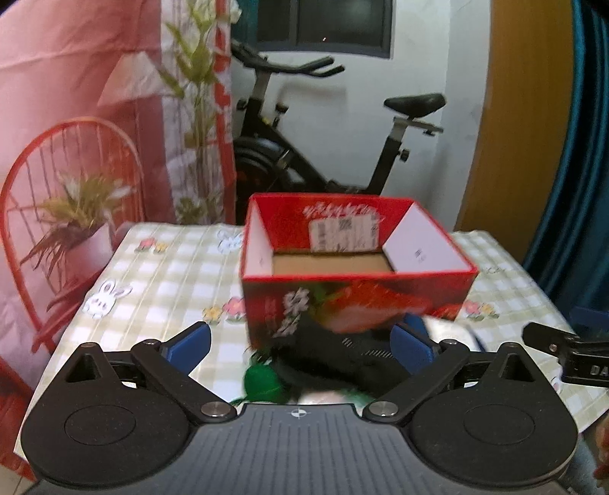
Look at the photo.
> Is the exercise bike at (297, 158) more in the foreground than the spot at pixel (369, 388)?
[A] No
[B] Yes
A
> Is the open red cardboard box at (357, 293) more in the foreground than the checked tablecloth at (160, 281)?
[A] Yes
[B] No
A
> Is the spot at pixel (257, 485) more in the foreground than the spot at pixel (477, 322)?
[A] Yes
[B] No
A
